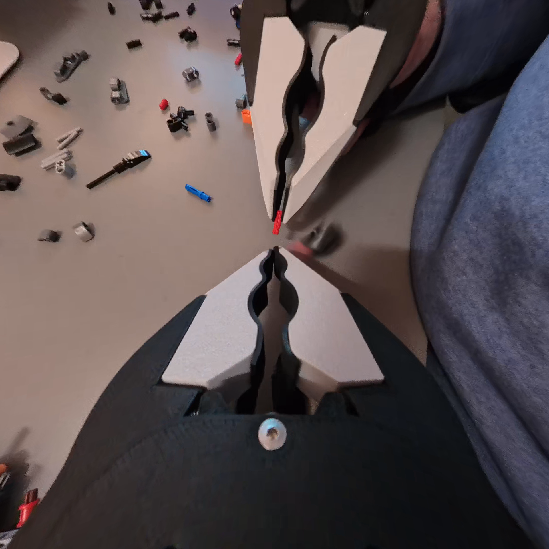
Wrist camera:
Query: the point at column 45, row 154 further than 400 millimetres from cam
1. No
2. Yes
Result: 1
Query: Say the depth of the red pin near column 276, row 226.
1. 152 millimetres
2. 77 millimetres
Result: 1
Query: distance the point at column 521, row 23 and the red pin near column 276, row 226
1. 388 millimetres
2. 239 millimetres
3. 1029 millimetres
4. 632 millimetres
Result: 2
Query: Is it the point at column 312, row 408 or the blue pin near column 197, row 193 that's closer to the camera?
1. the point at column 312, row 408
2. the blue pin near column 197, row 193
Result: 1
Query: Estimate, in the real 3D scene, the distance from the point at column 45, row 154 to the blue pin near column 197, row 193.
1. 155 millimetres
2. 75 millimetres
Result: 1
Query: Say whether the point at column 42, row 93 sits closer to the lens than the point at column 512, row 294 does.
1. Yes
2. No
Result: 2
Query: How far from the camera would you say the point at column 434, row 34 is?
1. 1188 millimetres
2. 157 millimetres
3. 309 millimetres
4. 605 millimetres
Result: 2
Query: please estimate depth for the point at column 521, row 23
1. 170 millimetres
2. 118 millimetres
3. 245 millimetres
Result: 1
